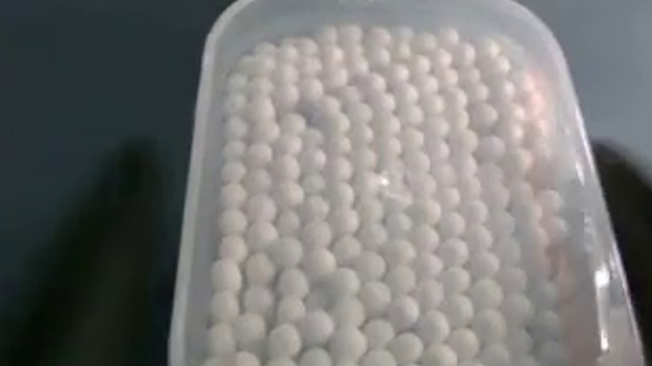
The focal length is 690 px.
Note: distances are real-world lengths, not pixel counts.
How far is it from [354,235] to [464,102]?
3.1 cm

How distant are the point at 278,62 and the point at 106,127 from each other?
0.373 feet

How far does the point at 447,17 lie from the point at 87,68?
0.488 feet

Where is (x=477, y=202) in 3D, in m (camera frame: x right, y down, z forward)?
(0.022, 0.003, 0.102)

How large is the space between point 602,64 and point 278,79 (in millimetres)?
156

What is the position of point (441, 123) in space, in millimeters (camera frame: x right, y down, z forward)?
(18, -9, 110)

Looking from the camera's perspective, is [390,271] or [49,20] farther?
[49,20]

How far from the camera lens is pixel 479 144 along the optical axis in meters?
0.108

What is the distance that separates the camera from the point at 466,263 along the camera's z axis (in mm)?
96

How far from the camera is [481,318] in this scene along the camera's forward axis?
0.303 feet

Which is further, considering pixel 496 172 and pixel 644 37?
pixel 644 37

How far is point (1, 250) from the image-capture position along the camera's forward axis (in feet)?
0.625

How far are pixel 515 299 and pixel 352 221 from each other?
0.081ft

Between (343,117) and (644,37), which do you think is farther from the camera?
(644,37)

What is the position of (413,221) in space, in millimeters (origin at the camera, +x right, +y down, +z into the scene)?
(12, 6, 99)

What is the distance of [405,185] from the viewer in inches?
4.04

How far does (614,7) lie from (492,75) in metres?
0.162

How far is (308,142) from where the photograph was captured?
0.349 feet

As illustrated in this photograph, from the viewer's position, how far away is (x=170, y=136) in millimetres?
214

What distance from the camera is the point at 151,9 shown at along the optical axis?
24.8 cm

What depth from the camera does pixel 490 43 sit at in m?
0.119
